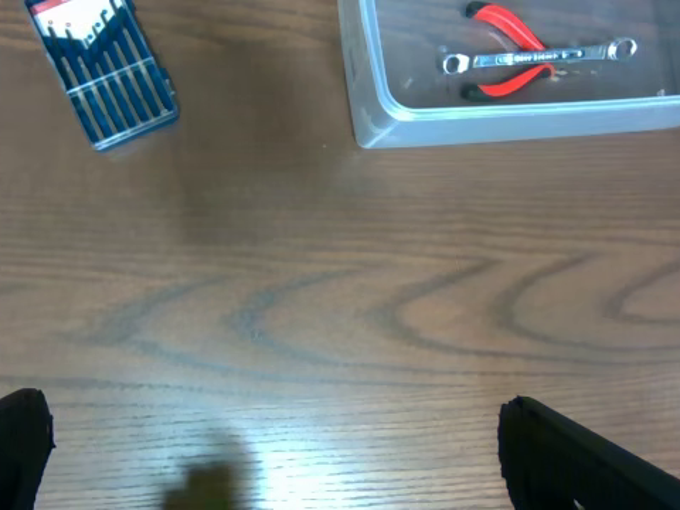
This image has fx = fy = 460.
Seen through the back of a slide of this image, which side holds the blue drill-bit case near (114,78), left or right?
A. left B. right
-> B.
If the blue drill-bit case near (114,78) swapped spots with whatever lies at the centre of the frame, would the blue drill-bit case near (114,78) head left or right?
A. left B. right
-> B.
